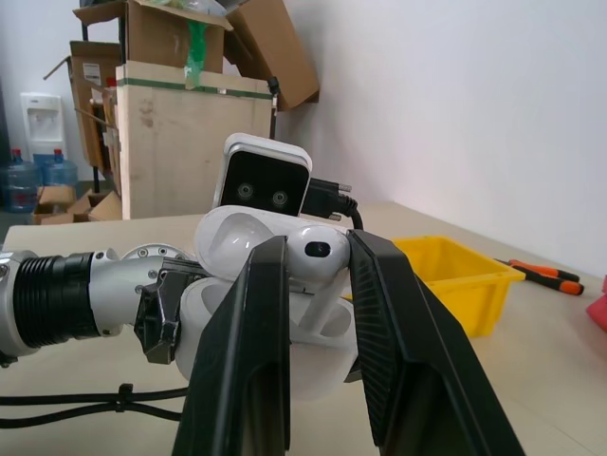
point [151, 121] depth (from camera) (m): 0.92
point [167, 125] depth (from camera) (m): 0.94
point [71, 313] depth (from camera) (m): 0.22
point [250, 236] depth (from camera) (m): 0.13
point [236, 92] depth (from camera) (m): 0.99
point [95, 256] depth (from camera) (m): 0.24
